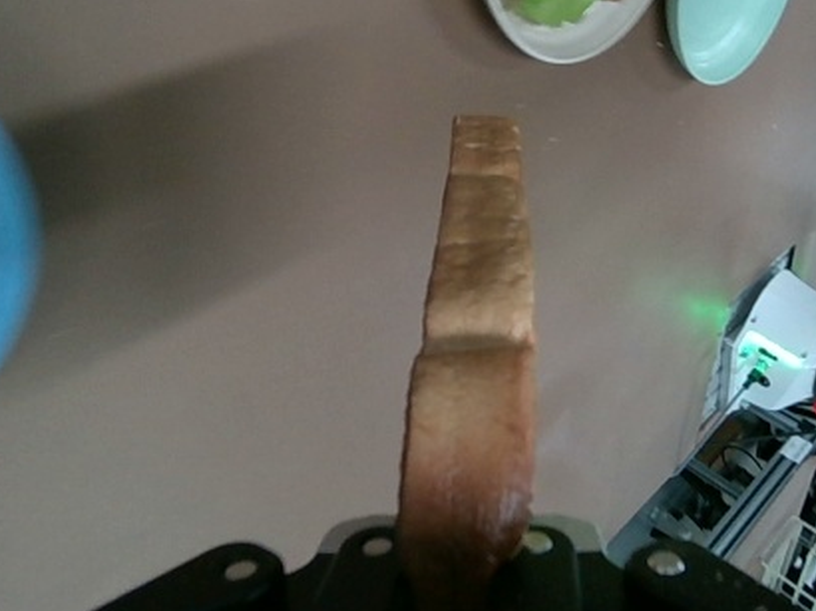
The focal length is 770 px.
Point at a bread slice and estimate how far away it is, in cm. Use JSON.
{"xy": [470, 397], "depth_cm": 11.4}
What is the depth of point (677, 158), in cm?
74.3
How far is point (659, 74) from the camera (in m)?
0.658
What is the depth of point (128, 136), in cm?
33.0
